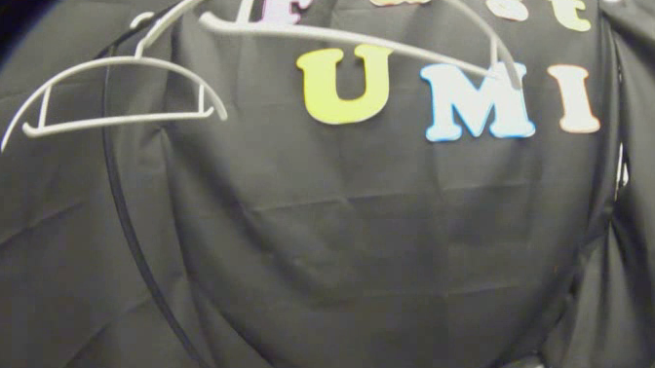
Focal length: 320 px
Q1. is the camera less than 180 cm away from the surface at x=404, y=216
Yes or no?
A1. yes

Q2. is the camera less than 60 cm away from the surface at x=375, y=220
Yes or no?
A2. no

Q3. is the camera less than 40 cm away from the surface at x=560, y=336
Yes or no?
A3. no

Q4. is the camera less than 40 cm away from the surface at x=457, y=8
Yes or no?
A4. no

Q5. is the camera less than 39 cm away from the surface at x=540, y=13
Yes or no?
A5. no

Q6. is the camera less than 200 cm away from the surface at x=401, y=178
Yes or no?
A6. yes

